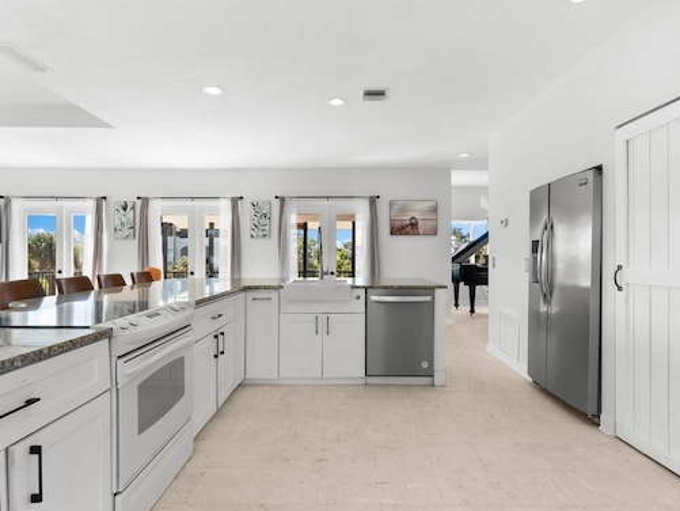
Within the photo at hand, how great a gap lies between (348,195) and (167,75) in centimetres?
430

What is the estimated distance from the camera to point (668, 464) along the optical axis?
227cm

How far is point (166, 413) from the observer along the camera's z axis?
197 centimetres

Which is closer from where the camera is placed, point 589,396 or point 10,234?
point 589,396

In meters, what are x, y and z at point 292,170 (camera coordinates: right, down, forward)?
(-0.85, -1.49, 7.22)

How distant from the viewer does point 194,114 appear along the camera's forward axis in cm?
417

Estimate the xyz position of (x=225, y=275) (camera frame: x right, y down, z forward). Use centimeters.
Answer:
(-202, 35, 718)

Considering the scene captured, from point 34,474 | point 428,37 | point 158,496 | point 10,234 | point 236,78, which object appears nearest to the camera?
point 34,474

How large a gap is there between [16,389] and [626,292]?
9.92ft

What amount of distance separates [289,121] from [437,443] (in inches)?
135

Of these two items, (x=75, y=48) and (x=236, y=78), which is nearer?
(x=75, y=48)

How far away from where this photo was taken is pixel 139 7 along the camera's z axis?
2.32 meters

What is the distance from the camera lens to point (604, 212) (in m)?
2.78

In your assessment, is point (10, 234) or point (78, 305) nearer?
point (78, 305)

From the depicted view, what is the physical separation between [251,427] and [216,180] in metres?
5.35

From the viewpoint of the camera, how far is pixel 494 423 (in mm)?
2912

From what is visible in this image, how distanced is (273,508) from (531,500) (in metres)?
1.22

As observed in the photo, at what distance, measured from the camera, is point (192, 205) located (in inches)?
286

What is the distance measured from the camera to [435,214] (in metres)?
7.23

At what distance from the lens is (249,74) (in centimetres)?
323

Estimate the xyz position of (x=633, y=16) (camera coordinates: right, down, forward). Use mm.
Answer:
(1755, -1429, 2535)

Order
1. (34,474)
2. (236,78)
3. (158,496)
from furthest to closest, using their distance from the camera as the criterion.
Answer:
1. (236,78)
2. (158,496)
3. (34,474)

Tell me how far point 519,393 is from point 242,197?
5350mm
